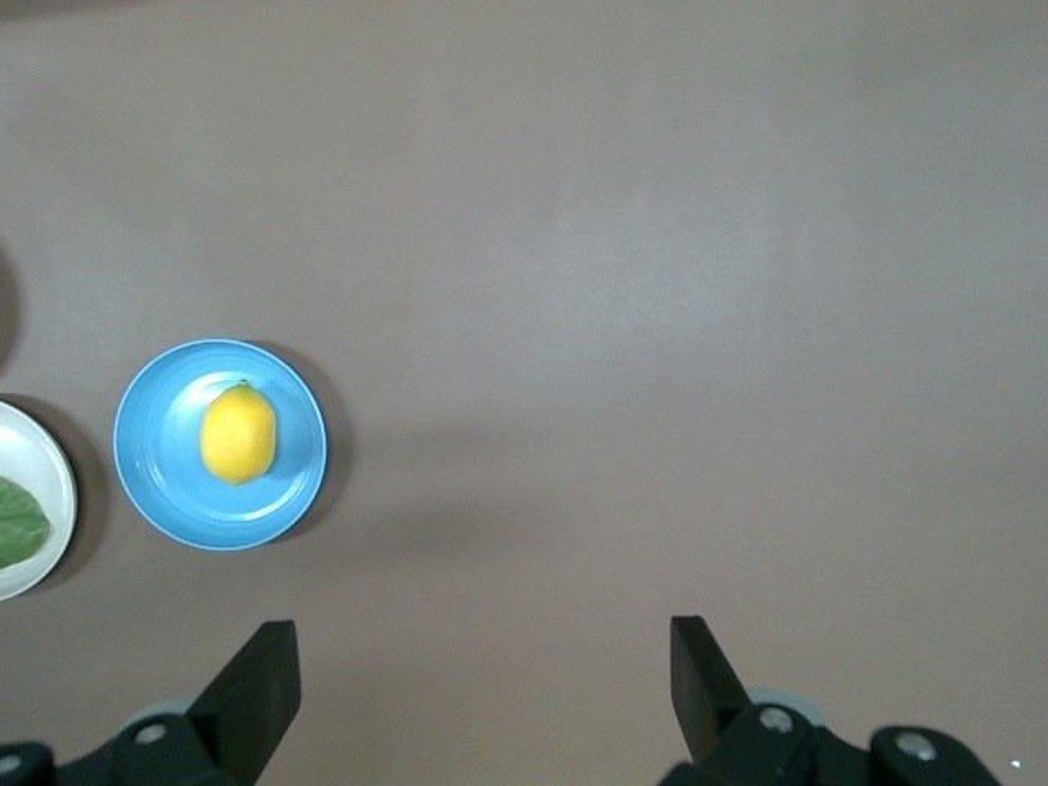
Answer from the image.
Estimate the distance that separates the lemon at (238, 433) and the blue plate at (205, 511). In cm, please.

11.4

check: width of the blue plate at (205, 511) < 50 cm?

Yes.

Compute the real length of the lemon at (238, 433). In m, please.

0.089

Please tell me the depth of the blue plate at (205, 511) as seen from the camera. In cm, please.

60.3

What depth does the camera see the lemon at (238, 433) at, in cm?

54.5

